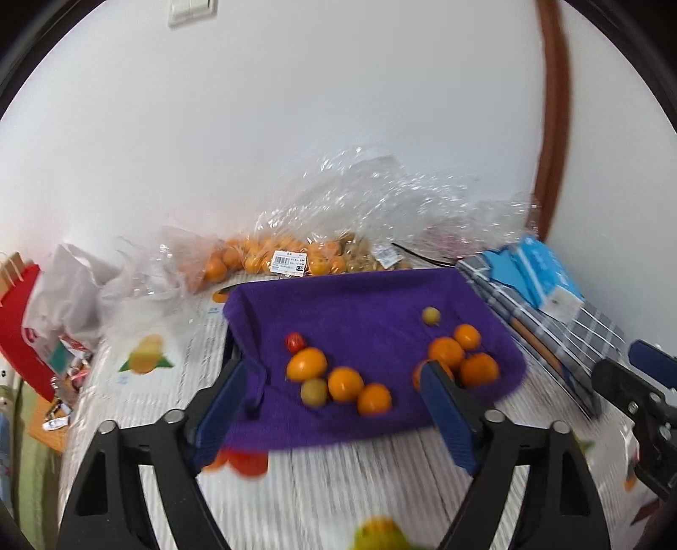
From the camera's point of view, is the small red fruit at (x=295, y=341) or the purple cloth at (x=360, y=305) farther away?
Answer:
the purple cloth
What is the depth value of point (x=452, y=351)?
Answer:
0.259 metres
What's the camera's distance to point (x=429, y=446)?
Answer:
0.208 metres
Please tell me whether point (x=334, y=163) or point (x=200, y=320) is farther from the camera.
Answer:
point (x=334, y=163)
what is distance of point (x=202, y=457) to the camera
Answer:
0.061 metres
